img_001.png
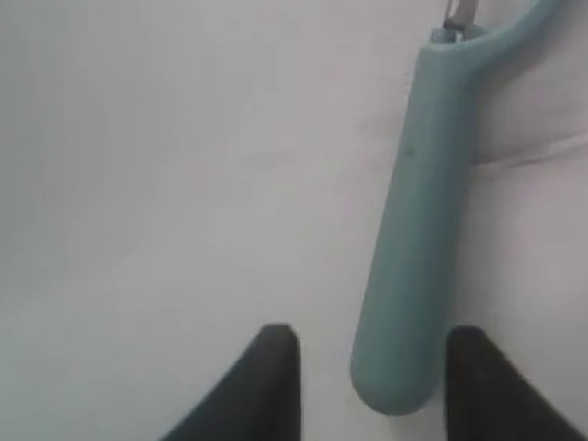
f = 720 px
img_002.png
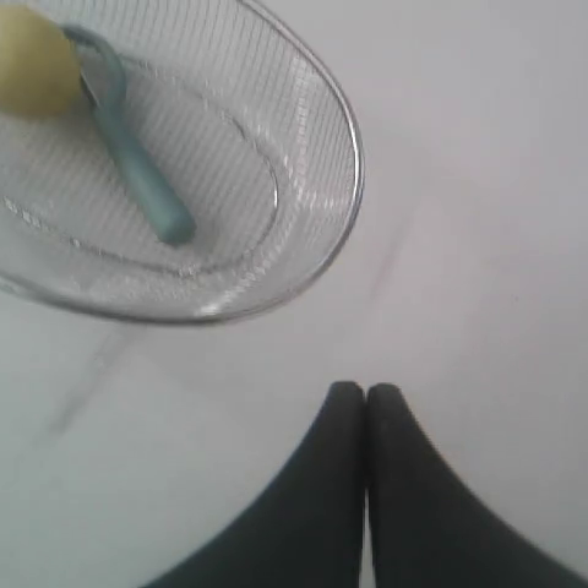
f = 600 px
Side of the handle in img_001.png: right.
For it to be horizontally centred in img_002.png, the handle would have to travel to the right.
